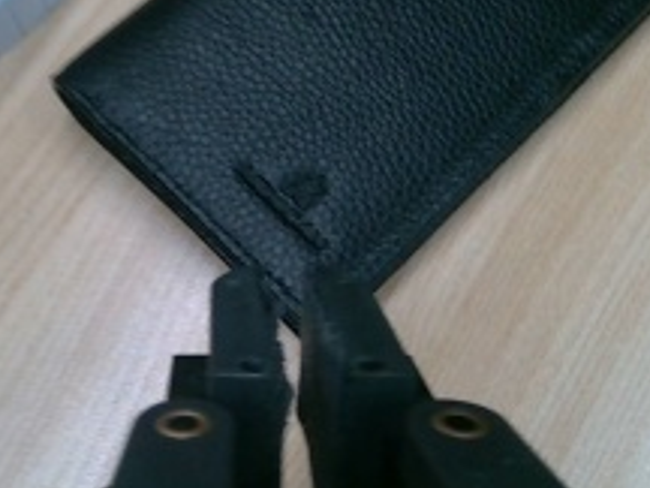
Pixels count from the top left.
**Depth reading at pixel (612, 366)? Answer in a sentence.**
The range from the camera to pixel (612, 366) is 16.3 centimetres.

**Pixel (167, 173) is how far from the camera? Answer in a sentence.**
The distance from the camera to pixel (167, 173) is 15.1 centimetres.

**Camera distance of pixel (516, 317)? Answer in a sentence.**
The distance from the camera to pixel (516, 317) is 16.5 centimetres.

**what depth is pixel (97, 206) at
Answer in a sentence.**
Pixel (97, 206) has a depth from the camera of 16.3 centimetres.

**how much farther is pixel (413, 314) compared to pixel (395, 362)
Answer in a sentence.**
Measured from the camera, pixel (413, 314) sits behind pixel (395, 362) by 8.3 centimetres.

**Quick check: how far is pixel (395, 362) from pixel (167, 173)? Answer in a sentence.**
The segment joining pixel (395, 362) and pixel (167, 173) has a length of 9.1 centimetres.

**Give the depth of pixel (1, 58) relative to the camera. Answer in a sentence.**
The image puts pixel (1, 58) at a depth of 17.4 centimetres.

